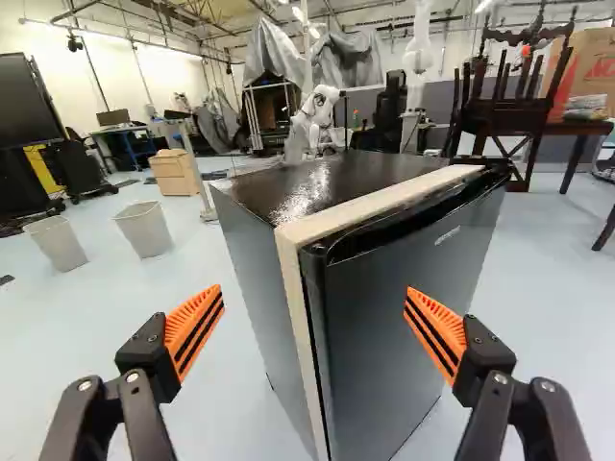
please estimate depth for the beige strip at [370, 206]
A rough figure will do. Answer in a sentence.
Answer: The depth of the beige strip at [370, 206] is 299 mm.
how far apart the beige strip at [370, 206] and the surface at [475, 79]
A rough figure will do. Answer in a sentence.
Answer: The beige strip at [370, 206] and the surface at [475, 79] are 2366 mm apart.
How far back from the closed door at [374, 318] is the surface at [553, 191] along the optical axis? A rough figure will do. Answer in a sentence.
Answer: The camera's distance to the surface at [553, 191] is greater than its distance to the closed door at [374, 318] by 2113 mm.
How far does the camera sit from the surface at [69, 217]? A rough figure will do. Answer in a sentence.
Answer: Along the camera's viewing axis, the surface at [69, 217] is 2890 mm out.
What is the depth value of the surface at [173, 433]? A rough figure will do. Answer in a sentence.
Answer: From the lens, the surface at [173, 433] is about 747 mm away.
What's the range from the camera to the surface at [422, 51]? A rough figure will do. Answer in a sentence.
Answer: The camera sees the surface at [422, 51] at a depth of 1619 mm.
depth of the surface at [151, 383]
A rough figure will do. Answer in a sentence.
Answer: The camera is separated from the surface at [151, 383] by 102 mm.
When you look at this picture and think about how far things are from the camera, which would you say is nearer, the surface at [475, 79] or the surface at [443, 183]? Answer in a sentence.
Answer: Between the surface at [475, 79] and the surface at [443, 183], the one that comes first in depth is the surface at [443, 183].
